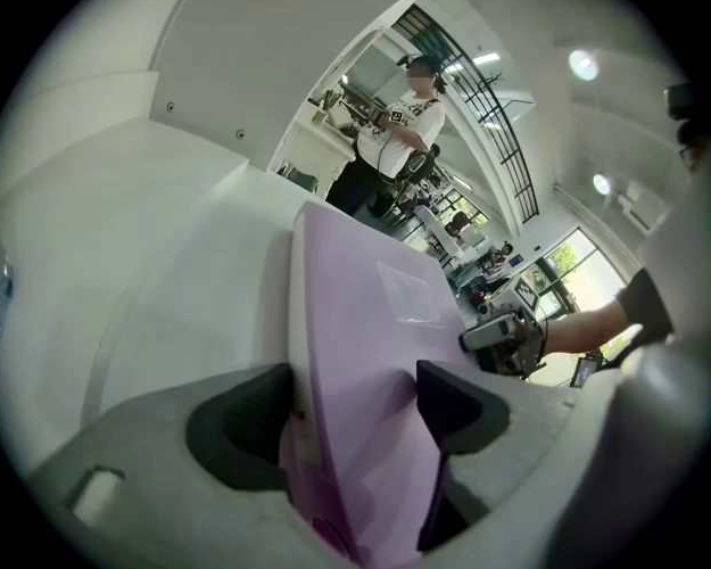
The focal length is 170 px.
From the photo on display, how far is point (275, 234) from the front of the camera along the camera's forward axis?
0.540 ft

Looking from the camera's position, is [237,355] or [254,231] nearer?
[237,355]

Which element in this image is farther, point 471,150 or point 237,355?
point 471,150

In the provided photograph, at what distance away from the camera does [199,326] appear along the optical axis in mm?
82

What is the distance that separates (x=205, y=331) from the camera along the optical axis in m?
0.083

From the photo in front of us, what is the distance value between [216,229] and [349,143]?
108.9 cm

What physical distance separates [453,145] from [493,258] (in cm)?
281.6

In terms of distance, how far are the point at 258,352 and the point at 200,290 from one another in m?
0.057

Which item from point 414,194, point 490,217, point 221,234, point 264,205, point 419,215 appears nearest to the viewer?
point 221,234

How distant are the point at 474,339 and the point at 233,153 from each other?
1.325 feet

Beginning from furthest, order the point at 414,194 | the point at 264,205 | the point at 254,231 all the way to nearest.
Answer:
the point at 414,194
the point at 264,205
the point at 254,231

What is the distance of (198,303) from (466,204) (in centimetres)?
549.6

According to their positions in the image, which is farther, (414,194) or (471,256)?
(471,256)

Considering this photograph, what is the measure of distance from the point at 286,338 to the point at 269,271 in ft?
0.196

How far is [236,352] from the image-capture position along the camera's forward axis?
0.090 m

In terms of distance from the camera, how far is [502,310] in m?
0.226

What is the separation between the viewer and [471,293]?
3952mm

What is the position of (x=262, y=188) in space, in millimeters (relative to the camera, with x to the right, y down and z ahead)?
(-121, -125, 189)

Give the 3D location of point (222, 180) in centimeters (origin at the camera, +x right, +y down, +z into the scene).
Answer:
(-14.5, -11.3, 14.2)

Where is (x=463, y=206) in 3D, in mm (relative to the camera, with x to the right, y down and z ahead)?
(2962, -2136, 4015)

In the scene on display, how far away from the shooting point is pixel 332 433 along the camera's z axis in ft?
0.223

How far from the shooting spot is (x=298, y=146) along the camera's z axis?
716 millimetres

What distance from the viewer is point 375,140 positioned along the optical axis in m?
0.762
